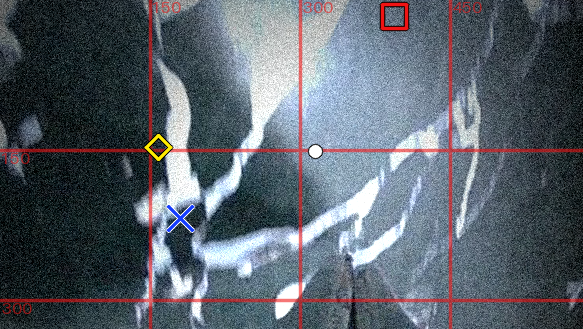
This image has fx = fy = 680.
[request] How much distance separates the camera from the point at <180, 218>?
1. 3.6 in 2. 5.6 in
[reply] 2
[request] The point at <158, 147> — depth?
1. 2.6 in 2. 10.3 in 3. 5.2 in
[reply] 3
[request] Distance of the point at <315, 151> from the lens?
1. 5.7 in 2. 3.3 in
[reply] 1
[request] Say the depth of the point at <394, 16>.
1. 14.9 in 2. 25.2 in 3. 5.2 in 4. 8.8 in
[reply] 3
